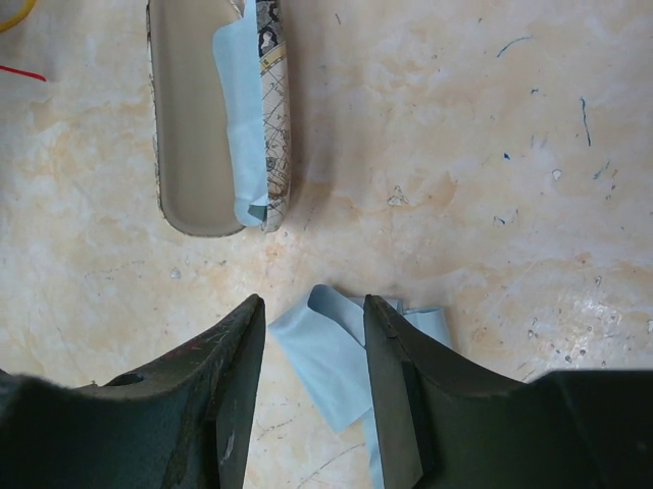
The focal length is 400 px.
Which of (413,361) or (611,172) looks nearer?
(413,361)

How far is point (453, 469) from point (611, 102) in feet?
0.679

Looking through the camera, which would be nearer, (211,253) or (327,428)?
(327,428)

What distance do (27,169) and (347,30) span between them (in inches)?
12.35

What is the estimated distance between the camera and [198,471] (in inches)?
2.68

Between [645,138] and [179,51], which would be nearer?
[645,138]

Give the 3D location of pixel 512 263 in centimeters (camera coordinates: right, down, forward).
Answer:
(9.9, 0.8, 21.1)

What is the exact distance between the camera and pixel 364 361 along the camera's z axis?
8.88 inches

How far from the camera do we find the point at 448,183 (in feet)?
0.729

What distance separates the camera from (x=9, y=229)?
370 millimetres

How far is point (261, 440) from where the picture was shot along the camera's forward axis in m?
0.271

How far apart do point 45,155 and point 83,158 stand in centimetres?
4.9

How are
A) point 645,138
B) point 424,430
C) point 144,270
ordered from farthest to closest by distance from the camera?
point 144,270, point 645,138, point 424,430

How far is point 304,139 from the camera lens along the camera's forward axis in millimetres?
255

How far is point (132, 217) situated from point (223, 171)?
0.332 ft

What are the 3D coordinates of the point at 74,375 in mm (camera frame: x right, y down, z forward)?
(-216, 110, 340)

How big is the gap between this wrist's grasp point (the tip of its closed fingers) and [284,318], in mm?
96

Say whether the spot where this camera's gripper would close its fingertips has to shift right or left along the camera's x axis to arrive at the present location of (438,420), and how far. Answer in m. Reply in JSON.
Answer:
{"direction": "right", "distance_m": 0.020}

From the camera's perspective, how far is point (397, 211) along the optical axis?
0.765 feet

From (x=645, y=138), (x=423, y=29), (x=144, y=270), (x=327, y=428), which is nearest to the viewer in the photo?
(x=645, y=138)

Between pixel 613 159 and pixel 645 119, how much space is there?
2.2 cm

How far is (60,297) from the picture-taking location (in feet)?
1.132

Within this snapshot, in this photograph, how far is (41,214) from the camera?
0.353m

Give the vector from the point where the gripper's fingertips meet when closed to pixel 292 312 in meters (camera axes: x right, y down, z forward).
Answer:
(-0.016, 0.018, 0.086)

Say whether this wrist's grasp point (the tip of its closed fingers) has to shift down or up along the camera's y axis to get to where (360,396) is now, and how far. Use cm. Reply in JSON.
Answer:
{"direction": "down", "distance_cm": 6.5}

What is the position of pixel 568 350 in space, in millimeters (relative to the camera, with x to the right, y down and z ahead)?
(123, 53, 201)

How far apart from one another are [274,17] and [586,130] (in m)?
0.168
